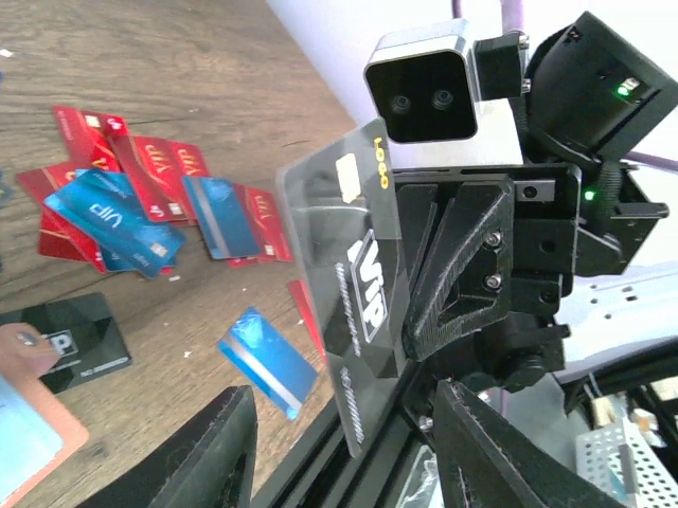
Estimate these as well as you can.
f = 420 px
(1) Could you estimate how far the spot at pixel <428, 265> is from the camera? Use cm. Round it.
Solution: 16 centimeters
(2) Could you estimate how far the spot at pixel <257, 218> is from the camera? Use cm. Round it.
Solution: 41 centimeters
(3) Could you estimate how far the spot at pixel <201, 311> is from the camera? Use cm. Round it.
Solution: 32 centimeters
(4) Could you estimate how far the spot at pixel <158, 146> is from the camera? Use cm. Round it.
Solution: 37 centimeters
